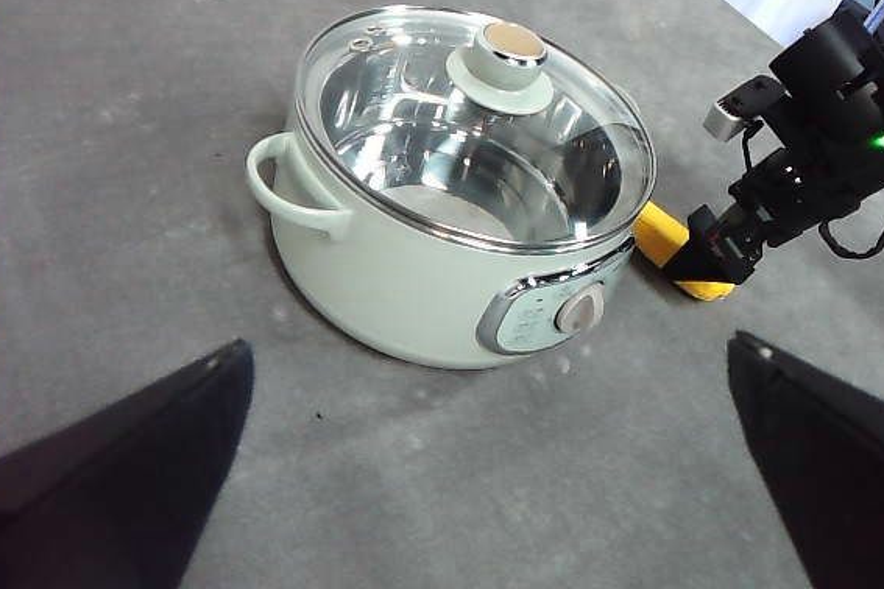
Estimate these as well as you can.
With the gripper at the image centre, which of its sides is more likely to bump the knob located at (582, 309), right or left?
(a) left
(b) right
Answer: b
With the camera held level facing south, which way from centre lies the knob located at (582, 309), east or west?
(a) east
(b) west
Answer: b
